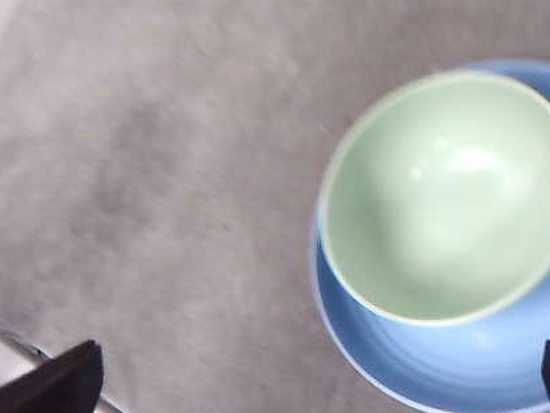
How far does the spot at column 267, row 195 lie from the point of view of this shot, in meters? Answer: The spot at column 267, row 195 sits about 0.442 m away.
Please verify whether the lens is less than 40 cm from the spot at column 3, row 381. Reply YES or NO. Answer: NO
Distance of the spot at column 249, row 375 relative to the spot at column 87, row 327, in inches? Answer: Best guess: 6.8 in.
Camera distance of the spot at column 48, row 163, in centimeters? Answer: Around 61.7 cm.
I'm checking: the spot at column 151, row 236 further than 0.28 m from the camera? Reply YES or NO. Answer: YES
